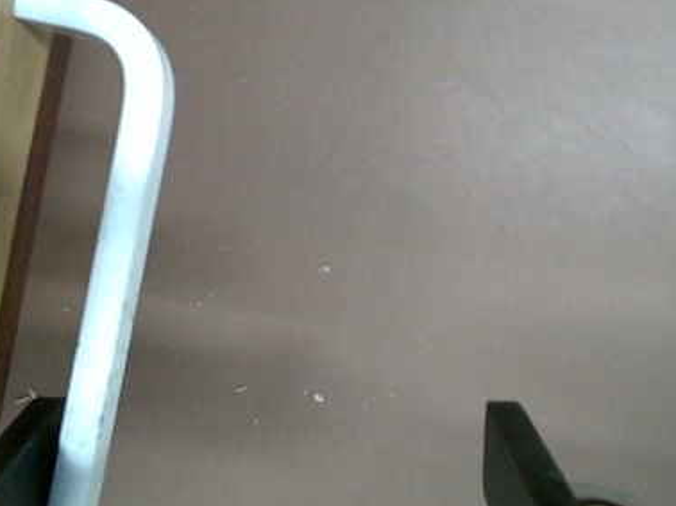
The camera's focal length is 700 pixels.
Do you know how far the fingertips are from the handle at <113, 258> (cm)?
6.6 centimetres
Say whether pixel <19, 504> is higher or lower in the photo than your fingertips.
lower
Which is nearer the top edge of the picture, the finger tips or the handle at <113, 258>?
the handle at <113, 258>
